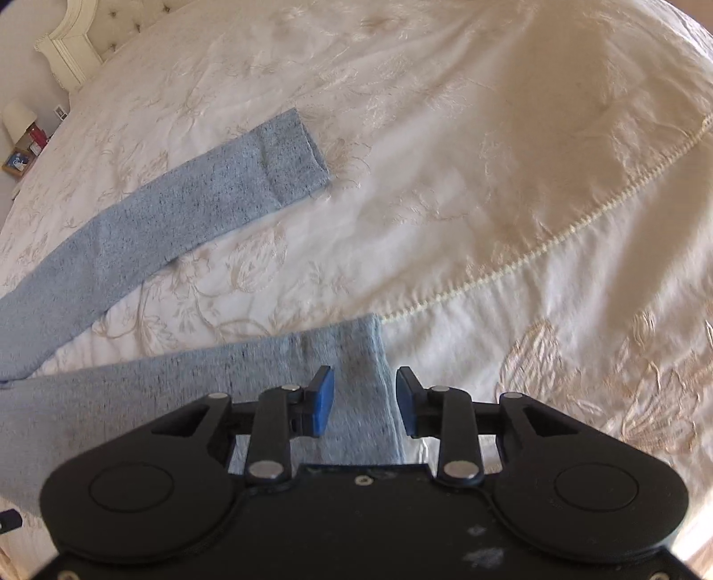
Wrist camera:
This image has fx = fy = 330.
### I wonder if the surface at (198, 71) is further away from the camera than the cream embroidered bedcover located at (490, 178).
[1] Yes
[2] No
[1] Yes

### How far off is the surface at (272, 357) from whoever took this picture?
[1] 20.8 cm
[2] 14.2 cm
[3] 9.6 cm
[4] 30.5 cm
[1] 20.8 cm

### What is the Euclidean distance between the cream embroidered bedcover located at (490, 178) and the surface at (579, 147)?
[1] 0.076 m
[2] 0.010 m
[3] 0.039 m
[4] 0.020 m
[1] 0.076 m

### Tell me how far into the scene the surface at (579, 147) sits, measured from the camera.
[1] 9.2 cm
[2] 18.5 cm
[2] 18.5 cm

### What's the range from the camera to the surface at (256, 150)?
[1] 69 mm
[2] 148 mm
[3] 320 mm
[3] 320 mm

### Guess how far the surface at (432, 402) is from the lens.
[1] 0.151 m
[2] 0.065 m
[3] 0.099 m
[3] 0.099 m

